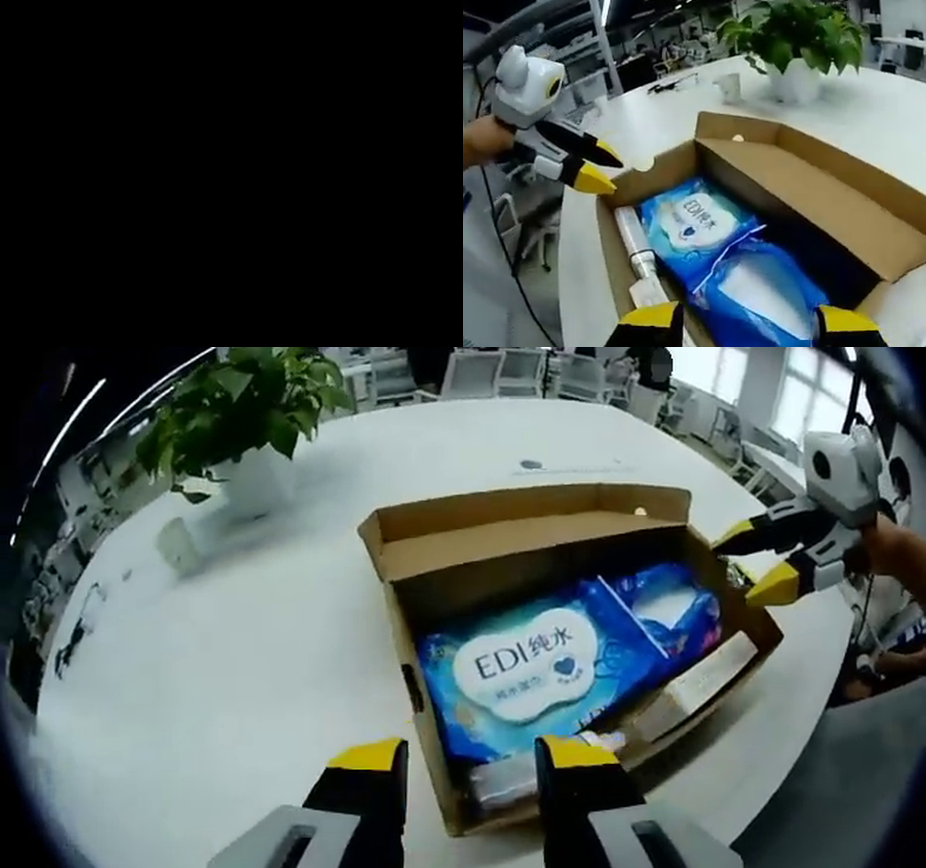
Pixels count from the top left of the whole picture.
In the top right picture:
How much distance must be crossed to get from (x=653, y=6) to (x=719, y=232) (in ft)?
21.831

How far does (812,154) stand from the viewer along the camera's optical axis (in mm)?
331

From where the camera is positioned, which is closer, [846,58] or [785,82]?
[846,58]

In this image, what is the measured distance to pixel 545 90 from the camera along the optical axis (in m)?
0.215

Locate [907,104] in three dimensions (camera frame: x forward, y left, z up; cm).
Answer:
(46.6, -55.2, 20.5)

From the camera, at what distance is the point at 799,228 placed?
0.584 ft

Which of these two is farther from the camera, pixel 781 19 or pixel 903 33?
pixel 903 33

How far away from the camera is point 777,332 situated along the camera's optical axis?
129mm

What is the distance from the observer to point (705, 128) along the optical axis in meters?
0.347

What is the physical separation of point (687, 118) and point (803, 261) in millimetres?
587

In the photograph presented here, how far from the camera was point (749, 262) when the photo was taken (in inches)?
7.64

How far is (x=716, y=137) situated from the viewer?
0.358 m

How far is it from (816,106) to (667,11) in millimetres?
6296

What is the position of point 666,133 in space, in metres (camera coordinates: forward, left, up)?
(0.649, 0.076, 0.105)

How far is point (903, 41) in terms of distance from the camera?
2053 mm

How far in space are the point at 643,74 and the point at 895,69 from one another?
136.94 inches

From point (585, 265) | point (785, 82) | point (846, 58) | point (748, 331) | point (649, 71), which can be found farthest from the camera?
point (649, 71)
